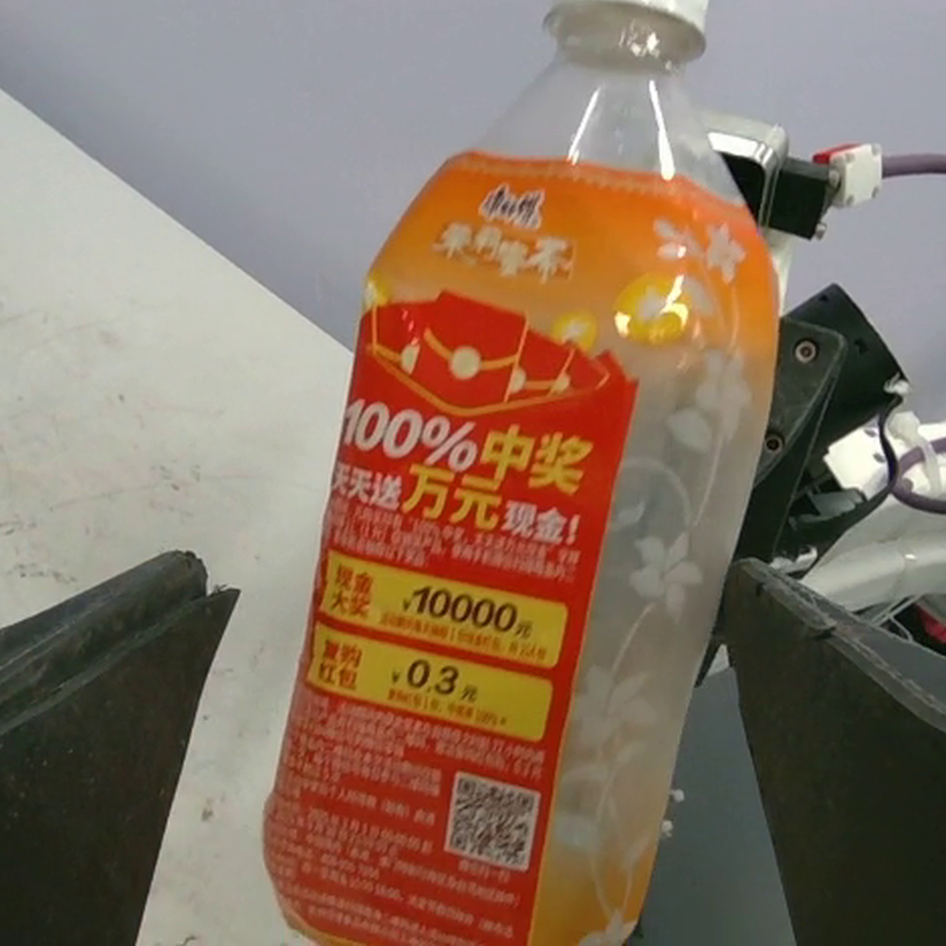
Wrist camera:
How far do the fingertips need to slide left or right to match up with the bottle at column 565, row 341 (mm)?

15 millimetres to the right

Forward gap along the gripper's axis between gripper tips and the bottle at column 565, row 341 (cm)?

approximately 0.7 centimetres

